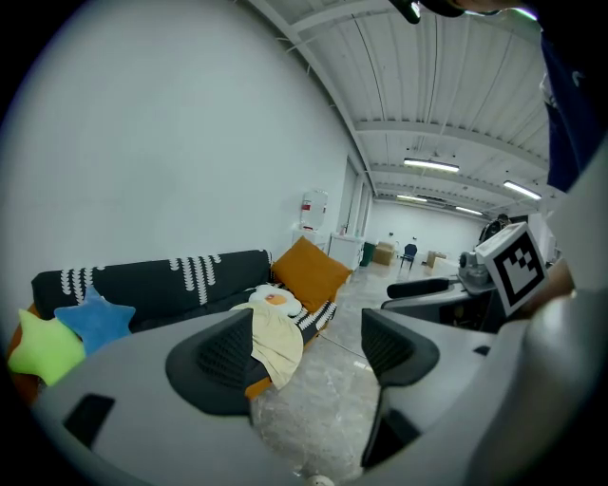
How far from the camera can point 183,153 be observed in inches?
21.71

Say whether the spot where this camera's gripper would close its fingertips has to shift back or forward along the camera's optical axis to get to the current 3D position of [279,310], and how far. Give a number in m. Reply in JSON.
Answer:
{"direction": "forward", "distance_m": 0.638}

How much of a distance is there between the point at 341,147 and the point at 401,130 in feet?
3.435

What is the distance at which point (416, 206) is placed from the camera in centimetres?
425.5

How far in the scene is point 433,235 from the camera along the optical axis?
13.191 ft

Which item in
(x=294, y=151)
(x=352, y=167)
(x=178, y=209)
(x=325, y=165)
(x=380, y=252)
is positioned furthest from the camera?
(x=380, y=252)

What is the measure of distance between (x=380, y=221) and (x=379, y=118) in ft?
11.837

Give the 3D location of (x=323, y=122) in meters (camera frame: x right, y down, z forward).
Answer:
(0.231, -1.550, 1.552)

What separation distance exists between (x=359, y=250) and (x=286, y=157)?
7.101 ft

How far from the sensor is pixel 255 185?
1010 millimetres

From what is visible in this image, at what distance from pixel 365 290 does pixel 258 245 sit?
191.3cm

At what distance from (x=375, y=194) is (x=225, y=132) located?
17.427ft

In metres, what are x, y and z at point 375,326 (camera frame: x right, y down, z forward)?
(0.039, 0.047, 0.068)

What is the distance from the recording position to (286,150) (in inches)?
46.40

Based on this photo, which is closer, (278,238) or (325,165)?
(278,238)

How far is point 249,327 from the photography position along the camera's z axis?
0.077 m

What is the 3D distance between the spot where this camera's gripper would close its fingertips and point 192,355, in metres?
0.090

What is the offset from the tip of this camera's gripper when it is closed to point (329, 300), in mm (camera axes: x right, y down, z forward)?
(157, 366, 854)

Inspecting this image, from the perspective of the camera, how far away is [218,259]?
841 mm

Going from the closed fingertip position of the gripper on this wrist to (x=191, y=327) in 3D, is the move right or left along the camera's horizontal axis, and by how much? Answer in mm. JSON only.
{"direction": "left", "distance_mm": 60}

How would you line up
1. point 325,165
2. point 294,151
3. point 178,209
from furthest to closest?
1. point 325,165
2. point 294,151
3. point 178,209

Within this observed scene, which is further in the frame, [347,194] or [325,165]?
[347,194]

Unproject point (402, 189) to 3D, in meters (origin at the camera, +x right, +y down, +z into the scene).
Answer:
(3.302, -1.784, 4.213)

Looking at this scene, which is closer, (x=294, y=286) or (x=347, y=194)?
(x=294, y=286)

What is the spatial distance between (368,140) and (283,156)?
8.185 ft

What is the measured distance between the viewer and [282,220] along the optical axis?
1371mm

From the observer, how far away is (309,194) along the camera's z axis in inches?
58.60
